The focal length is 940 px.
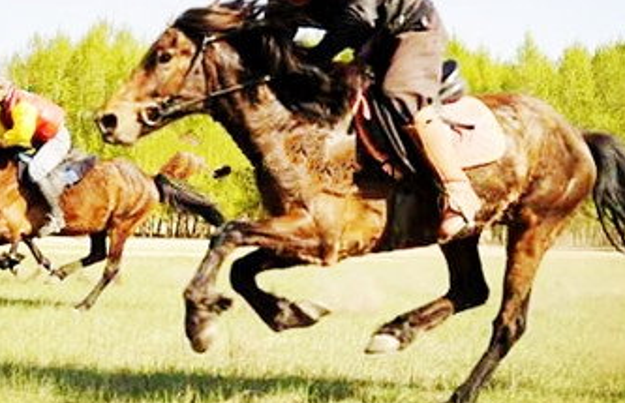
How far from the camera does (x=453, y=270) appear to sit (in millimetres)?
4771

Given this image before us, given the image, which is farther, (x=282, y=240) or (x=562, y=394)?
(x=562, y=394)

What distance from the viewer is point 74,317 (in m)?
6.86

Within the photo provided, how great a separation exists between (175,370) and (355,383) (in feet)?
3.07

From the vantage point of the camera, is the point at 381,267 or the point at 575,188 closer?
the point at 575,188

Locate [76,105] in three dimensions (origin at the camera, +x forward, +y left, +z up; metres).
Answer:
(5.63, 1.44, 0.58)

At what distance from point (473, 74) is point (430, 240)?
268 cm

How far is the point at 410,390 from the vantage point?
4811 millimetres

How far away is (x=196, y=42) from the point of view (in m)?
3.92

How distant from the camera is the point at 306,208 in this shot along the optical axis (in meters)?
4.00

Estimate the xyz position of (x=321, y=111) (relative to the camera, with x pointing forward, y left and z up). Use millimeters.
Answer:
(4109, -41, 395)

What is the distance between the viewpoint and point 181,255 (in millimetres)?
10725

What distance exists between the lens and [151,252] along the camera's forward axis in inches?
369

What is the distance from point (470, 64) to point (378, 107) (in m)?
2.83

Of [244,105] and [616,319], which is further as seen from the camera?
[616,319]

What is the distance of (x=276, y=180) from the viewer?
4.03 metres

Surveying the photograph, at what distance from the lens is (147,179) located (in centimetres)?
808

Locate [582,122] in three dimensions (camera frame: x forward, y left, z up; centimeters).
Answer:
(640, -182, 53)

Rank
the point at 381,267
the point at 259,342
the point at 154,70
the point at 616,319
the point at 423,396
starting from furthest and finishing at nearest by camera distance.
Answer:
the point at 381,267 > the point at 616,319 > the point at 259,342 > the point at 423,396 > the point at 154,70

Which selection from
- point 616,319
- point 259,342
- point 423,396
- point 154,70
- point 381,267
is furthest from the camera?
point 381,267

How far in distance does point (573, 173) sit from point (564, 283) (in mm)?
7999

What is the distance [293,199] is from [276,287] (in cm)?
645

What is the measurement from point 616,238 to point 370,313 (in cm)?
314
